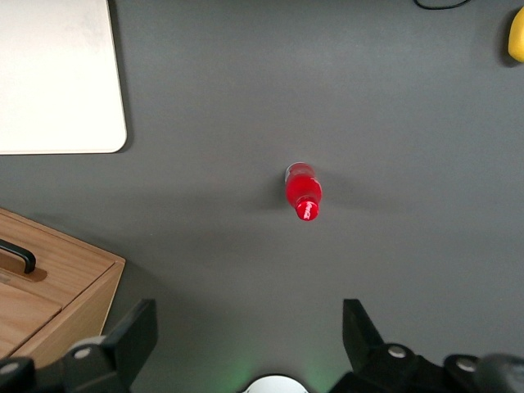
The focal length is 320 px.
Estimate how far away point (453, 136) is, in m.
0.540
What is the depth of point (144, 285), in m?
0.647
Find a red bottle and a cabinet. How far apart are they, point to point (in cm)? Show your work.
Red bottle: at (303, 195), depth ≈ 41.1 cm
Cabinet: at (56, 282), depth ≈ 50.3 cm
Gap in the image plane ≈ 41.0 cm
Depth gap = 50.3 − 41.1 = 9.2 cm
Distance = √(gap in the image plane² + depth gap²) = √(41.0² + 9.2²) = 42.0 cm
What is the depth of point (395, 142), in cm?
54.7
